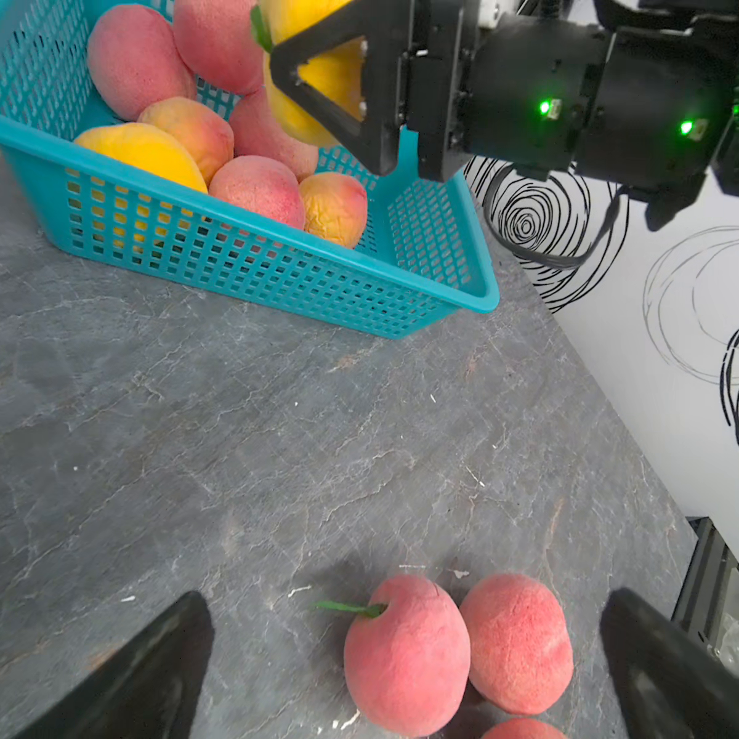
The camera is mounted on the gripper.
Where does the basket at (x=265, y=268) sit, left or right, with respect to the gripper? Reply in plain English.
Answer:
Left for the basket at (x=265, y=268).
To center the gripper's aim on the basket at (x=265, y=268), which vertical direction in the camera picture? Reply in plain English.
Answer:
I'd say up.
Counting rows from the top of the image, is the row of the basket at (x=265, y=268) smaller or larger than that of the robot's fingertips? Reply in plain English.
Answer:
The row number is smaller for the basket at (x=265, y=268).
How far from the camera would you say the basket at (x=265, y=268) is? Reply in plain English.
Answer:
Somewhere near 29.5 cm.
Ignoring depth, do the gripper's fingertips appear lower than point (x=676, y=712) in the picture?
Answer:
No.
